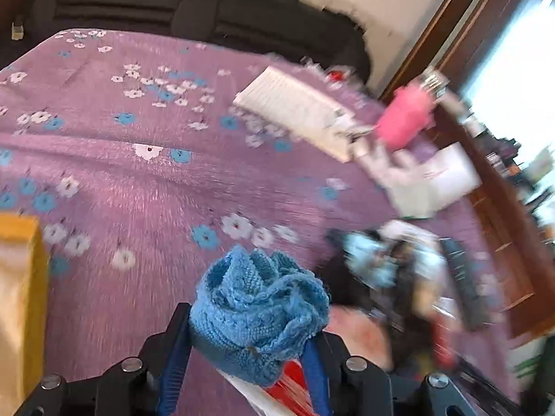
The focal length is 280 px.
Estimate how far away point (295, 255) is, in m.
0.255
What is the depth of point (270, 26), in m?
1.082
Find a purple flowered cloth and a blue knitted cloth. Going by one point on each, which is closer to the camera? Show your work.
Purple flowered cloth: pixel (111, 136), depth ~ 26.1 cm
Blue knitted cloth: pixel (257, 310), depth ~ 9.7 cm
Depths: 9.7 < 26.1
Closer to the camera: blue knitted cloth
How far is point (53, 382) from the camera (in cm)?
6.1
